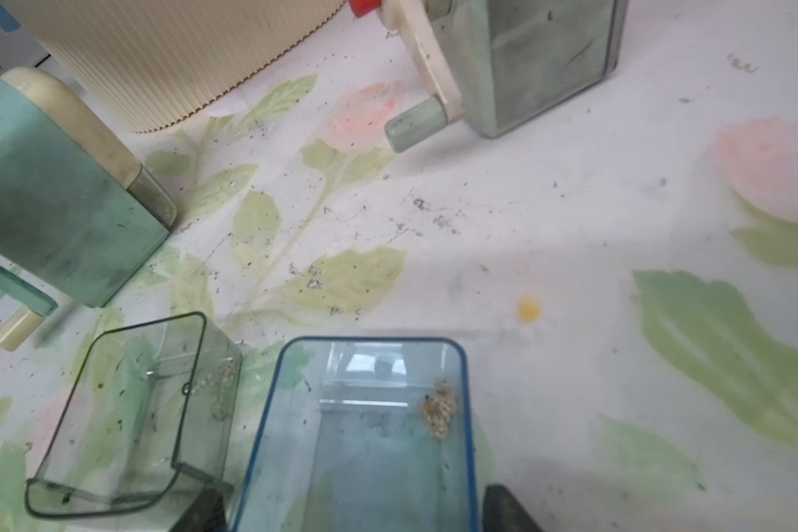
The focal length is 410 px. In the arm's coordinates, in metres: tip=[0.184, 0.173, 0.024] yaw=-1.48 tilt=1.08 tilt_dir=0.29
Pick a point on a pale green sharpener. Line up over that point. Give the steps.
Pale green sharpener: at (30, 187)
Where the gripper would land: (382, 513)
Gap right in the image ≈ -0.120 m
Gap up in the image ≈ 0.098 m
Image right, in the arm's axes = (cos(yaw), sin(yaw)) = (cos(-1.48), sin(-1.48)) = (0.091, -0.996)
Image up, in the arm's axes = (-sin(yaw), cos(yaw)) = (0.996, 0.091)
Move = gap right * image right + gap up * image up = -0.120 * (0.091, -0.996) + 0.098 * (0.996, 0.091) = (0.087, 0.128) m
New position = tip + move = (0.184, 0.173) + (0.087, 0.128) = (0.271, 0.301) m
Length of the move = sqrt(0.087^2 + 0.128^2) = 0.155 m
Already lined up (within 0.02 m)? 0.155 >= 0.02, so no
